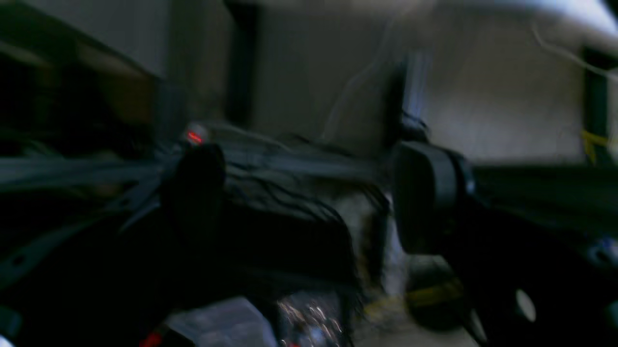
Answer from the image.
Does the gap between the lens and the point at <389, 46> exceed 69 cm? no
For this image, determine the depth of the point at <314, 70>. Reply in plain English. I'd say 31.8 cm.
Give me the range from the camera to the point at <355, 43>. Reply in plain English. That's 31.2 cm.
For this image, determine the depth of the point at <546, 101>. Reply in plain English. Roughly 31.8 cm from the viewpoint.
Does the point at <323, 45> lie beyond 13 cm of the camera? yes
Is the point at <300, 39> nearer than 70 cm to the camera or not? yes
